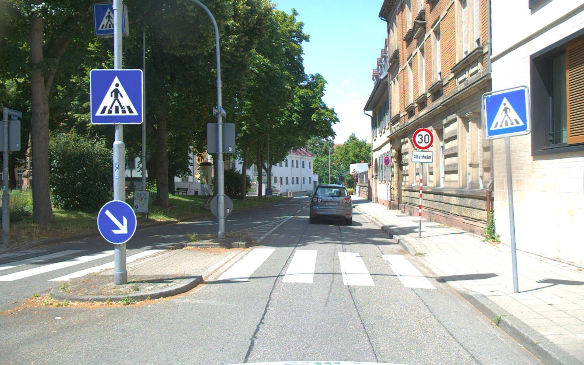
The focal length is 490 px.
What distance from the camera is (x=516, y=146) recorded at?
11411 mm

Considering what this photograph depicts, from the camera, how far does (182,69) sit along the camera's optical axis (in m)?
23.2

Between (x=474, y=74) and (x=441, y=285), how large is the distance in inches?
322

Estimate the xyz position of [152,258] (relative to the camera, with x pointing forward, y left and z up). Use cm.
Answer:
(1022, 300, -158)

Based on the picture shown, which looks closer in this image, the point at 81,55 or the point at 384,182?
the point at 81,55

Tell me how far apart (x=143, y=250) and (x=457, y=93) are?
10262 millimetres

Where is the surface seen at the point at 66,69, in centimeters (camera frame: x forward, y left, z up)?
(1533, 719, 328)

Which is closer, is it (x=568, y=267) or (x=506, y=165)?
(x=568, y=267)

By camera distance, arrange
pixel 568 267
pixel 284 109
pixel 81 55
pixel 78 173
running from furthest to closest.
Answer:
pixel 284 109 → pixel 78 173 → pixel 81 55 → pixel 568 267

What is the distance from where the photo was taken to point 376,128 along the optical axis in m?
40.5

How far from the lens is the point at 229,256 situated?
34.9 ft

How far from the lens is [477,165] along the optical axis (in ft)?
47.7

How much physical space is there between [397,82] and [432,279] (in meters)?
20.9

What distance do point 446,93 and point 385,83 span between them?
13.7 metres

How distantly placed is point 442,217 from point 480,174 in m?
3.88

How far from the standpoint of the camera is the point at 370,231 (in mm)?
17458

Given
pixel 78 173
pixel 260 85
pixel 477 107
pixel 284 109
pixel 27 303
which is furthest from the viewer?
pixel 284 109

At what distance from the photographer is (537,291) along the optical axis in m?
7.00

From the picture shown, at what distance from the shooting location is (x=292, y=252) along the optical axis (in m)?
11.5

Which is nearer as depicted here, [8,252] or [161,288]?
[161,288]

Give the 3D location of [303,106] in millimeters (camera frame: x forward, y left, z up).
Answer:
(42545, -589, 6064)

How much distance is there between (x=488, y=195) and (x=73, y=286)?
10079 millimetres

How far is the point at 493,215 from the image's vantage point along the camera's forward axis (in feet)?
41.3
